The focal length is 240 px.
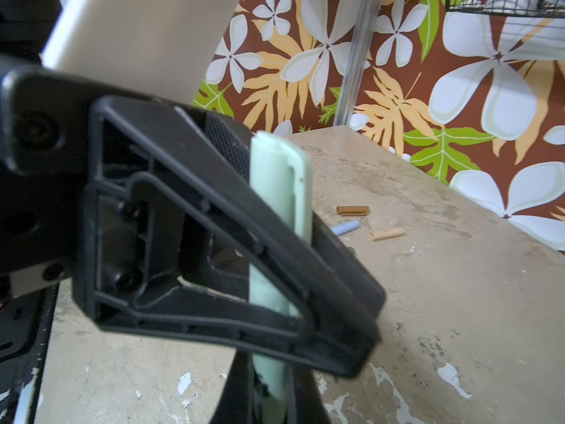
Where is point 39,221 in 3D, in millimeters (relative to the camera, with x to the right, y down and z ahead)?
(-62, 2, 56)

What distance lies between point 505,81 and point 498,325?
15.66 inches

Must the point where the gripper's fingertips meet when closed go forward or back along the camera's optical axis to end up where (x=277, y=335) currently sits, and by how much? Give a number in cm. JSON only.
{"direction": "back", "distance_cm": 3.4}

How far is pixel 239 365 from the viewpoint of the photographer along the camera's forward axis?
7.0 centimetres

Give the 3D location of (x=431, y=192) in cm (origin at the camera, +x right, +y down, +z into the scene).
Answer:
(30.2, -3.8, 51.6)

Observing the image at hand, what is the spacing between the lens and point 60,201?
58 mm

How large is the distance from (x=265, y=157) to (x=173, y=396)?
25.9cm

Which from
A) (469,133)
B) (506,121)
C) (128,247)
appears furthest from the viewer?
(469,133)

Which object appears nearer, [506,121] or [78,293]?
[78,293]

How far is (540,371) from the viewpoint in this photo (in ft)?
0.914

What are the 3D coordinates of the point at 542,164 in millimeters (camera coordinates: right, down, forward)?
(440, -75, 442)

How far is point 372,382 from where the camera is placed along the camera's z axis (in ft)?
0.822

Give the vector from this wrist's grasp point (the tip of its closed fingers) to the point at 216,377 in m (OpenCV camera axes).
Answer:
(-0.058, 0.106, 0.142)

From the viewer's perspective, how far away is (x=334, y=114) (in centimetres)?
78.5

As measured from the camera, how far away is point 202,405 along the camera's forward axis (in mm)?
219

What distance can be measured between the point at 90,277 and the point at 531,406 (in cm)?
38.5

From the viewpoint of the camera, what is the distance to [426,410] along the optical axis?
0.239 m

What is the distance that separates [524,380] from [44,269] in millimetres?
408

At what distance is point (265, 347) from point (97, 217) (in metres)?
0.054

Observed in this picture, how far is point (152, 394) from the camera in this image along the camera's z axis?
8.65 inches

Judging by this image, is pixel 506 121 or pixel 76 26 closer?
pixel 76 26

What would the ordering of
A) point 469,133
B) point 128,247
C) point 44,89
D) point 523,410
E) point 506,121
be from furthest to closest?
1. point 469,133
2. point 506,121
3. point 523,410
4. point 128,247
5. point 44,89

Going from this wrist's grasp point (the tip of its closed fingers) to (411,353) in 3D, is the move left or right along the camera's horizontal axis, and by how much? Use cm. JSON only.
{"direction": "right", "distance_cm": 15.0}

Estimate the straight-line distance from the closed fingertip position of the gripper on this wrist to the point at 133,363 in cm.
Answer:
22.5

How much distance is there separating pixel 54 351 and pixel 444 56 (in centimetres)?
78.2

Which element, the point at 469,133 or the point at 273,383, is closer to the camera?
the point at 273,383

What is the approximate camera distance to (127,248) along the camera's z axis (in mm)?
67
